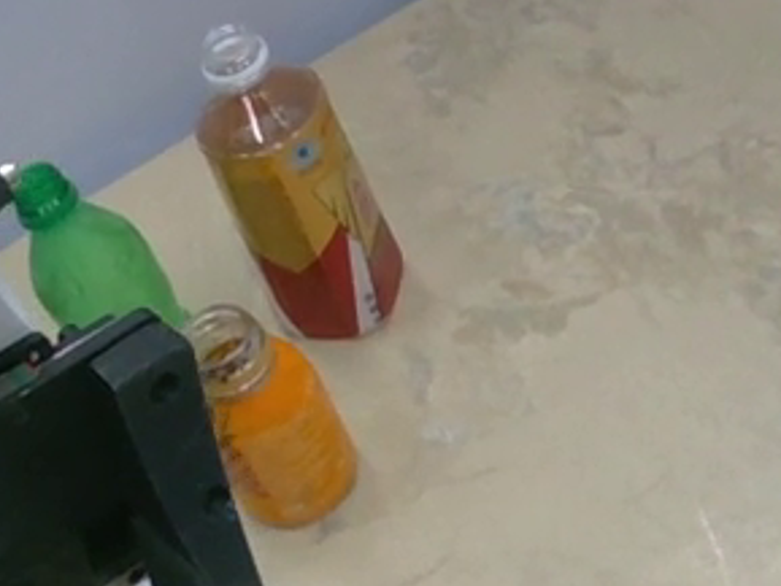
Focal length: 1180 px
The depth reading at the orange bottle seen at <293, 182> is 22 in.
